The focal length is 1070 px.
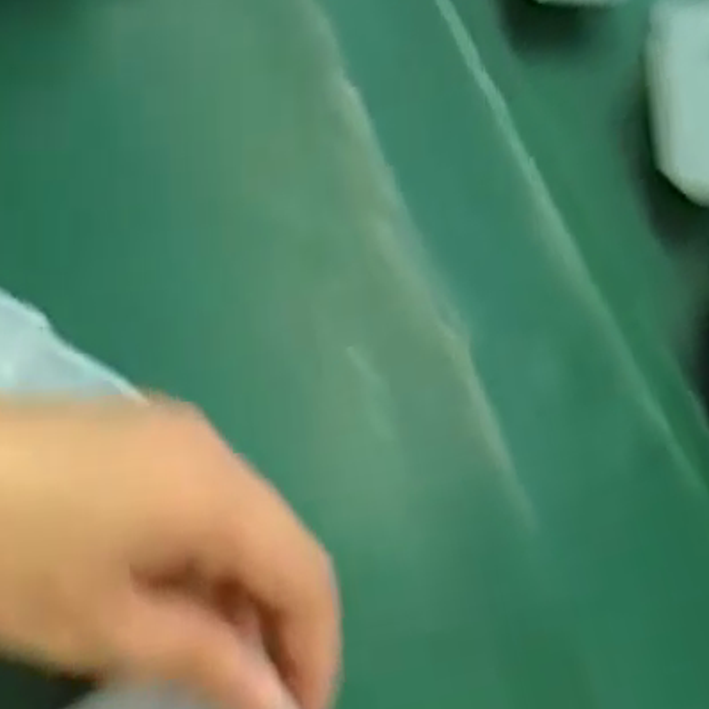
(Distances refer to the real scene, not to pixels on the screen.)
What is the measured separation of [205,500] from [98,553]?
0.086ft

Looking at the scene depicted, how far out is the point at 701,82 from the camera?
0.359m

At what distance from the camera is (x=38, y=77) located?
1.347 feet

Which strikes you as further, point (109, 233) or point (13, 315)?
point (109, 233)

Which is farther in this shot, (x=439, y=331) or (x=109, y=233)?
(x=109, y=233)

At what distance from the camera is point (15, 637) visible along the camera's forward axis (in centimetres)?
23.0

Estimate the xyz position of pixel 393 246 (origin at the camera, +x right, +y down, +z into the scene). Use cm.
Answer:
(1.3, -3.7, 36.0)

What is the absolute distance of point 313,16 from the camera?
0.390 metres

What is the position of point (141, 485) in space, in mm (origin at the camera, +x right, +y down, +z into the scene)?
(-47, 29, 236)

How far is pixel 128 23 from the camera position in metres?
0.407

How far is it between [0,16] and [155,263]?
0.129 meters

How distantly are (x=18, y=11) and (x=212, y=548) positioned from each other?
0.248m

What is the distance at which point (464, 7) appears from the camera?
41.5cm

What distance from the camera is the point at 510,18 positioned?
406 millimetres

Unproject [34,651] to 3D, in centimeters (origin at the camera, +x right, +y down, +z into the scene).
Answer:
(-7.0, 6.4, 23.4)

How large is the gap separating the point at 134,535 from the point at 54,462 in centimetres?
2.3

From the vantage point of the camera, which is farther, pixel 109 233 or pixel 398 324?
pixel 109 233

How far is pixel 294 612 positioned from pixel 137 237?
0.244 meters

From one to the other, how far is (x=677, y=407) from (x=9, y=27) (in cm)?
27.6

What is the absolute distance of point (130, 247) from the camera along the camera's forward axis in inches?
18.23

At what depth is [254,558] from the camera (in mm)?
247
